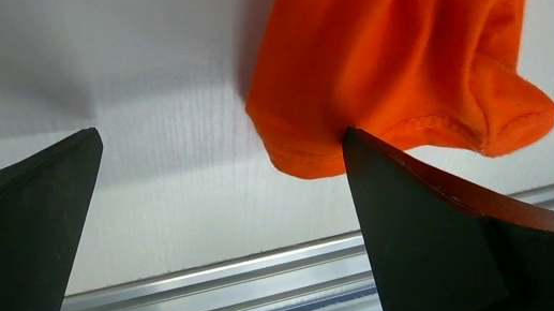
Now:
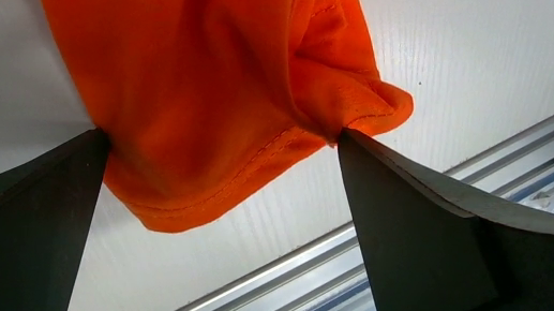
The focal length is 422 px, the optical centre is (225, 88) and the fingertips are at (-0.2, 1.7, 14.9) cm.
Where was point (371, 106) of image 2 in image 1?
[533, 102]
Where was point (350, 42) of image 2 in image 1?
[504, 41]
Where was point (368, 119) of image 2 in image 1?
[527, 116]
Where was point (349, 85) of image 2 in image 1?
[512, 77]
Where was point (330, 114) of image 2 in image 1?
[494, 97]
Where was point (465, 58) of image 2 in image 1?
out of view
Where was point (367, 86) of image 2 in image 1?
[527, 81]
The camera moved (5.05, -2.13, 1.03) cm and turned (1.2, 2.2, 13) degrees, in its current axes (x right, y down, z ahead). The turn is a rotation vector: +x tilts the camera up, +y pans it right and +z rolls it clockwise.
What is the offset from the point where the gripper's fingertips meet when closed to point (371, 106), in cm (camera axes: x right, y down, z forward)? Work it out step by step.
Match in image 1: (533, 102)
Lens distortion: small
With the camera's turn undone = (533, 102) rotated by (-1.2, -2.2, -13) degrees = (505, 44)
Shift in x = 505 - 371 = 134 px
Pixels from centre = 505 - 225 = 280 px
Depth = (focal length * move right - pixels from centre * move ahead) / shift = (422 * 5.05 - 280 * 1.03) / 134 = (2131.1 - 288.4) / 134 = 1842.7 / 134 = 13.8 cm
Right of the camera = (x - centre x) * depth / focal length = (371 - 225) * 13.8 / 422 = 4.8 cm
Down from the camera = (y - centre y) * depth / focal length = (106 - 88) * 13.8 / 422 = 0.6 cm
From the fingertips = (right, down, depth) - fingertips = (4.8, 0.6, 13.8) - (-0.2, 1.7, 14.9) = (5.0, -1.1, -1.1) cm
Between the fingers? maybe
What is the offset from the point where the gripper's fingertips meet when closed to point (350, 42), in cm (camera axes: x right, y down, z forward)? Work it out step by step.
Match in image 1: (504, 41)
Lens distortion: small
With the camera's turn undone = (504, 41) rotated by (-1.2, -2.2, -13) degrees = (464, -7)
Shift in x = 464 - 350 = 114 px
Pixels from centre = 464 - 225 = 239 px
Depth = (focal length * move right - pixels from centre * move ahead) / shift = (422 * 5.05 - 239 * 1.03) / 114 = (2131.1 - 246.17) / 114 = 1884.93 / 114 = 16.5 cm
Right of the camera = (x - centre x) * depth / focal length = (350 - 225) * 16.5 / 422 = 4.9 cm
Down from the camera = (y - centre y) * depth / focal length = (42 - 88) * 16.5 / 422 = -1.8 cm
From the fingertips = (right, down, depth) - fingertips = (4.9, -1.8, 16.5) - (-0.2, 1.7, 14.9) = (5.1, -3.5, 1.6) cm
Between the fingers? no
